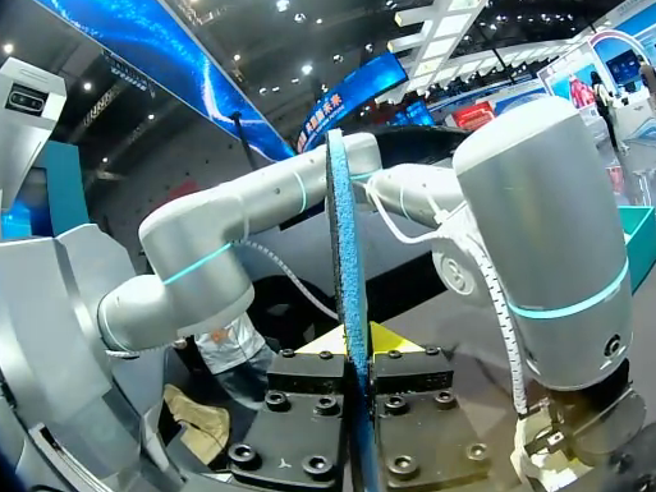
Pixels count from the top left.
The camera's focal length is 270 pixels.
So how far away from us is point (266, 317) in this picture (m)? Round it. 2.8 m
the depth at point (406, 14) (m)? Round it. 4.3 m
Range to point (518, 252) (m)? Round it. 0.1 m
how much further back is point (196, 81) compared to point (537, 142)
Use m. Round it. 4.5 m
